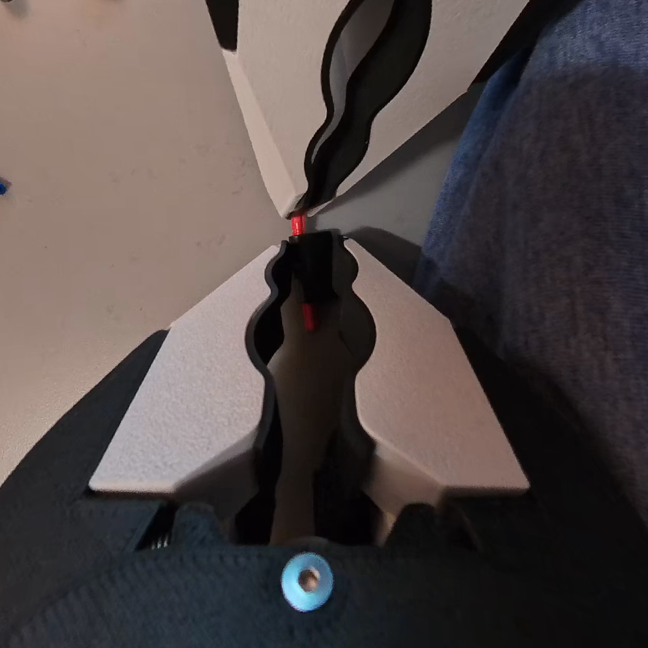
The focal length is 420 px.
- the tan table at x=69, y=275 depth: 15.2 cm
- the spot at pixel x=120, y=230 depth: 15.3 cm
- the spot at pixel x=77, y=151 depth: 15.4 cm
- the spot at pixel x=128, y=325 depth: 15.2 cm
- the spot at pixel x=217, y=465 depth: 6.8 cm
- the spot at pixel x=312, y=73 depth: 8.7 cm
